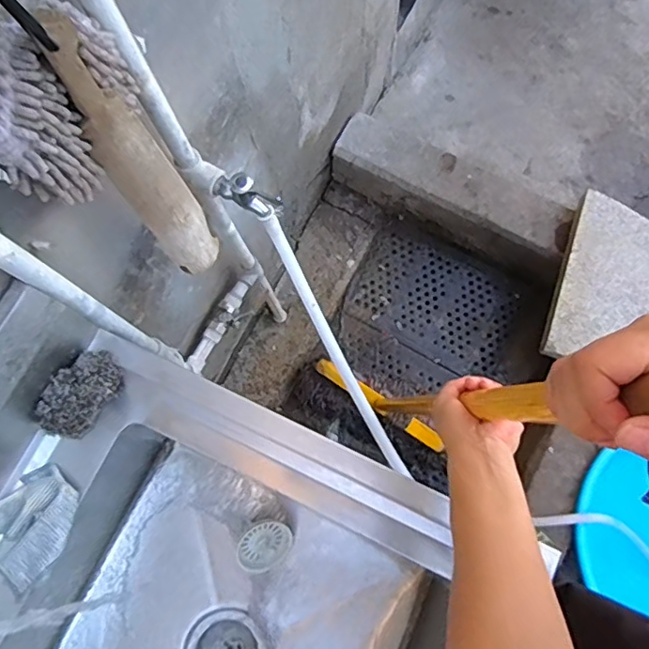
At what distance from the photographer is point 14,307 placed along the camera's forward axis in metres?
0.530

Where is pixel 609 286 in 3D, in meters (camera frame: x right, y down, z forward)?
(0.629, -0.084, 1.249)

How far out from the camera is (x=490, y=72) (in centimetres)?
159.6

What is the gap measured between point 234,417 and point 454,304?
3.159ft

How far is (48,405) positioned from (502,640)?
0.471 m

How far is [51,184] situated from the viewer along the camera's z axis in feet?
1.500

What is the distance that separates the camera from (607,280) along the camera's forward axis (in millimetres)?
1251

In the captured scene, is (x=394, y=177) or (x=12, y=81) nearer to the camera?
(x=12, y=81)

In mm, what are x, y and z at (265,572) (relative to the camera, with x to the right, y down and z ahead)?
(-77, 325, 757)

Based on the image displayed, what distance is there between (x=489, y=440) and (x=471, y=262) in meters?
1.063

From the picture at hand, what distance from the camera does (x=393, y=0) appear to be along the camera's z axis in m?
1.247

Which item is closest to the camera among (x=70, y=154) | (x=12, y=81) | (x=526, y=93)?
(x=12, y=81)

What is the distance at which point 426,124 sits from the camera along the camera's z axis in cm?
155.1

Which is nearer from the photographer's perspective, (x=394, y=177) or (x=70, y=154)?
(x=70, y=154)

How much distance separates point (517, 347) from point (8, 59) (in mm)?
1292

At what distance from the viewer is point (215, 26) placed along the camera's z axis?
27.21 inches

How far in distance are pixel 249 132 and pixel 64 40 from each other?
0.528 metres

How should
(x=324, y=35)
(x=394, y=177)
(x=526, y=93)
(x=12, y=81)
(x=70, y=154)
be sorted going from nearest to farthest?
(x=12, y=81) → (x=70, y=154) → (x=324, y=35) → (x=394, y=177) → (x=526, y=93)

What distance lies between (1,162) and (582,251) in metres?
1.171

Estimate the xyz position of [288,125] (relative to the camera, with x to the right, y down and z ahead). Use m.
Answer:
(-0.068, -0.381, 1.073)

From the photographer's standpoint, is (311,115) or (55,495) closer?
(55,495)

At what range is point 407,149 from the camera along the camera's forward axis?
4.505 feet

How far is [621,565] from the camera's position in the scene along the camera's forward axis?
1249mm
